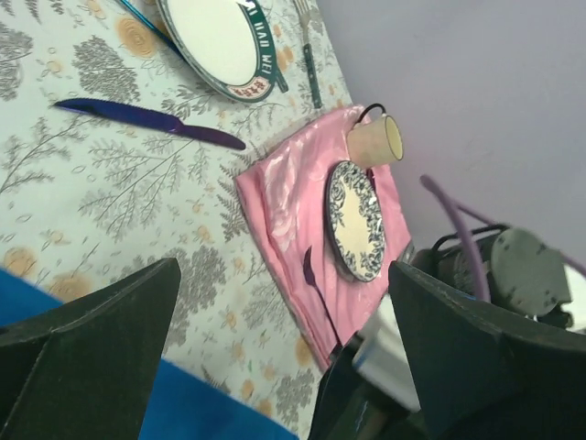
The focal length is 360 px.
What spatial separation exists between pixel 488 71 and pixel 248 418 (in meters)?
0.723

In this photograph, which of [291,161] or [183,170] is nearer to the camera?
[183,170]

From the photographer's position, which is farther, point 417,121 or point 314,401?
point 417,121

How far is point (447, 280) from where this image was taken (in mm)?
252

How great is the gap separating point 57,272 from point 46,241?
0.024m

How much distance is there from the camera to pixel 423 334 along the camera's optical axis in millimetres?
111

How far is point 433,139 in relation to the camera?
2.566ft

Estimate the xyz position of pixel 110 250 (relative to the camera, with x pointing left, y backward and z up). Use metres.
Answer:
(0.143, -0.291, -0.022)

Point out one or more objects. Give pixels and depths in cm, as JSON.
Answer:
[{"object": "purple knife", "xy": [146, 118], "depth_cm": 33.9}]

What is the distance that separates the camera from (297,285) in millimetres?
474

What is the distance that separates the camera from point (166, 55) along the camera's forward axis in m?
0.376

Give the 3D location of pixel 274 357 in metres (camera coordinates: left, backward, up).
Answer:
(0.014, -0.428, -0.161)

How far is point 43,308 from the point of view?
24.1 cm

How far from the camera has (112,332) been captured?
94 mm

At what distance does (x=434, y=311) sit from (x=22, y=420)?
3.92 inches

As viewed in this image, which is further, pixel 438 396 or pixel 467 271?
pixel 467 271

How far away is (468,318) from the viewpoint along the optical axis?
8.5 centimetres

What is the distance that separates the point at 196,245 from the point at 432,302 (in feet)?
0.958
